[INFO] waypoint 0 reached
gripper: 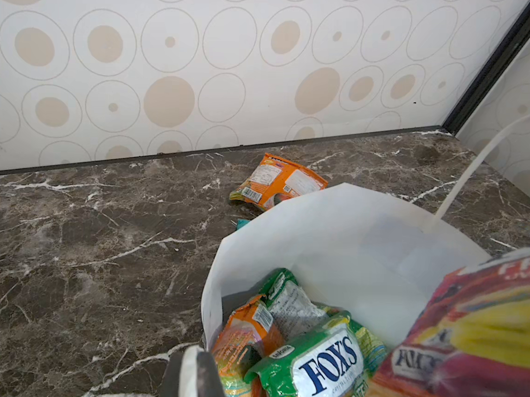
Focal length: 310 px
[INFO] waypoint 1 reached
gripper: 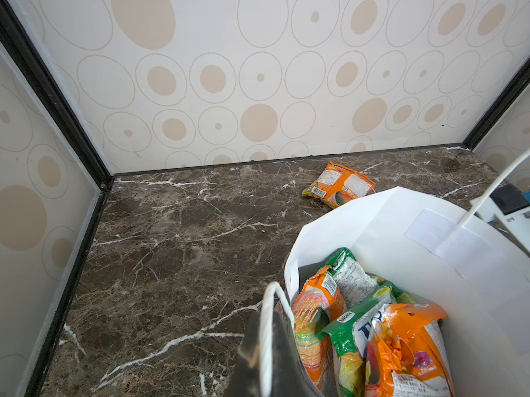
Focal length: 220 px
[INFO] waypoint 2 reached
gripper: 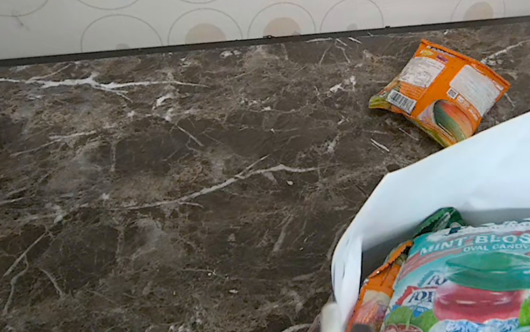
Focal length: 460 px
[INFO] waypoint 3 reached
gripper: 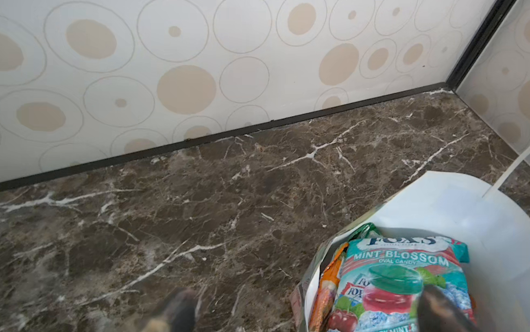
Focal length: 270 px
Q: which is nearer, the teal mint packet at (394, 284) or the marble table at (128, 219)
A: The teal mint packet.
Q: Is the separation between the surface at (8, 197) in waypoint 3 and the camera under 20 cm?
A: No.
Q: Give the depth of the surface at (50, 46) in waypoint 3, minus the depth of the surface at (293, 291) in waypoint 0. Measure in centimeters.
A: 7.9 cm.
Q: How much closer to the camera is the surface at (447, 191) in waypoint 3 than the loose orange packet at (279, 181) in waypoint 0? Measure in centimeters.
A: 36.7 cm.
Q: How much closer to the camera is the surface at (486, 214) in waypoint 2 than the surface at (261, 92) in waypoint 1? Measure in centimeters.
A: 27.0 cm.
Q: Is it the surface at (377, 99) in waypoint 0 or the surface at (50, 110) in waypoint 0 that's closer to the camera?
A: The surface at (50, 110) in waypoint 0.
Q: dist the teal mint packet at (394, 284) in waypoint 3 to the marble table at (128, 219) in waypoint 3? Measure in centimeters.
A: 42.8 cm.
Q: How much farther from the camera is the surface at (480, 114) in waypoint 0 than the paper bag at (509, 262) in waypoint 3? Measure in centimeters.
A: 70.5 cm.
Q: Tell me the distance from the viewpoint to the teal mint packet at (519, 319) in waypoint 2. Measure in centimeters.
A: 21.1 cm.
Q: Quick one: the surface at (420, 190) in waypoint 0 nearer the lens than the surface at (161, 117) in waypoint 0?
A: No.
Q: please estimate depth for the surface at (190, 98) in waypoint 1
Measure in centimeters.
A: 53.1 cm.
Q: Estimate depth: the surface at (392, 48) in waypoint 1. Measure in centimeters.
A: 54.0 cm.
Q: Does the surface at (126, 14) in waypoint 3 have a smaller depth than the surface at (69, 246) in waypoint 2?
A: Yes.
